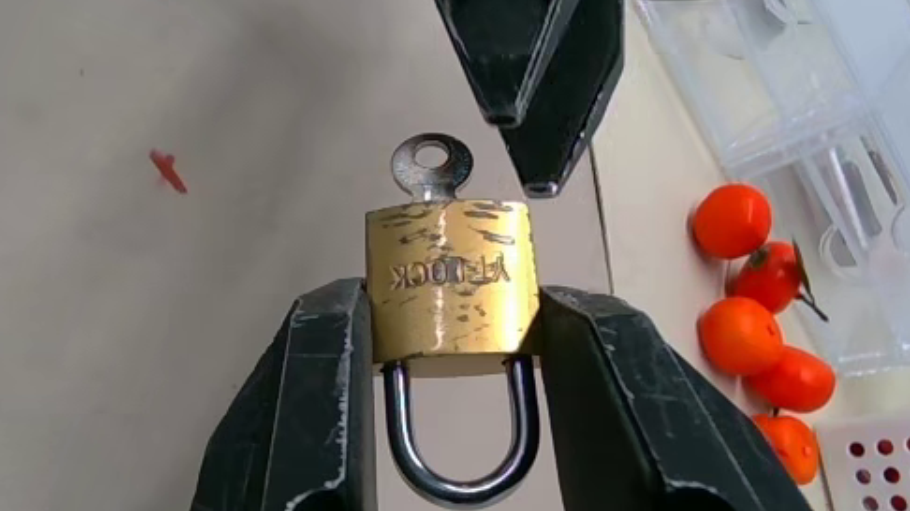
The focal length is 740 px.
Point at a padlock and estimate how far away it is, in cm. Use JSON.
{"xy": [452, 268], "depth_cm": 10.1}
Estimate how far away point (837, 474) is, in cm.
45.2
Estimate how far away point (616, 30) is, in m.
0.124
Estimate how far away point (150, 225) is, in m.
0.190
